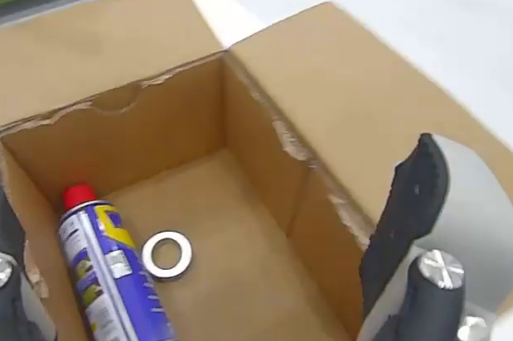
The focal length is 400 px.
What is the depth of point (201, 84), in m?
0.410
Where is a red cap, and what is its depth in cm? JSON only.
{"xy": [75, 195], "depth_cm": 43.2}
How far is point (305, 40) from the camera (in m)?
0.378
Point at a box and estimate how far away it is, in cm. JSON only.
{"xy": [267, 150], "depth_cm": 39.3}
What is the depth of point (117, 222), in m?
0.404
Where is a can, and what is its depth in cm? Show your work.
Pixel: (130, 325)
Edges: (76, 294), (142, 265)
Apparent size = √((142 - 76)² + (294 - 265)²) = 72 px
Physical size ≈ 6.2 cm
Distance = focal length · physical size / apparent size = 400 · 6.2 / 72 = 34.4 cm
